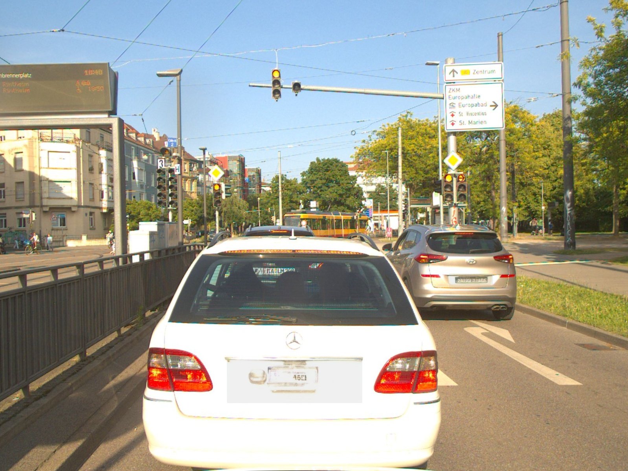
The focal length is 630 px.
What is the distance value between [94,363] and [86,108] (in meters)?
3.58

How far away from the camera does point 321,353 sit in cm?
328

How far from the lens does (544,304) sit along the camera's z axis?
1225cm

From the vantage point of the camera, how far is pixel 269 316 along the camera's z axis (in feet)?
10.8

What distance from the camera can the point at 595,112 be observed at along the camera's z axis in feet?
75.8

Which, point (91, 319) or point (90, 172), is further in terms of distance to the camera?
point (90, 172)

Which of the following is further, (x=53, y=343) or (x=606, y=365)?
(x=606, y=365)

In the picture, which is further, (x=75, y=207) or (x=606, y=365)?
(x=75, y=207)

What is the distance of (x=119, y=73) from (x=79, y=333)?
406 centimetres

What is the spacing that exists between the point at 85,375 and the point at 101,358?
773mm

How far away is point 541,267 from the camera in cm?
2143

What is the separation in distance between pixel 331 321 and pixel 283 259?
524 mm

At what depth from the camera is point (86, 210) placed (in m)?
75.9

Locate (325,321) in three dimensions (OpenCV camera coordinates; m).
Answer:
(0.06, 0.43, 3.32)

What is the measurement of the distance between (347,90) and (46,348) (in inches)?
598

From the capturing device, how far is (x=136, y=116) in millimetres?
23773

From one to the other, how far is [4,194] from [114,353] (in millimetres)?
75891

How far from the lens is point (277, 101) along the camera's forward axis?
18977 millimetres

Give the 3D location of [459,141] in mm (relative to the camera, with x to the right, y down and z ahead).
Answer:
(11352, -7034, 49822)

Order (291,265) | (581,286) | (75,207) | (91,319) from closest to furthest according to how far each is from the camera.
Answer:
(291,265), (91,319), (581,286), (75,207)

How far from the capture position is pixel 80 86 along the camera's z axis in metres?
8.21

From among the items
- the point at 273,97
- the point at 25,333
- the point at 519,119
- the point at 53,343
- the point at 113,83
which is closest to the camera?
the point at 25,333

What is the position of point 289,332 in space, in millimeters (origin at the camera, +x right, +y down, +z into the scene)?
(-127, 484, 3307)
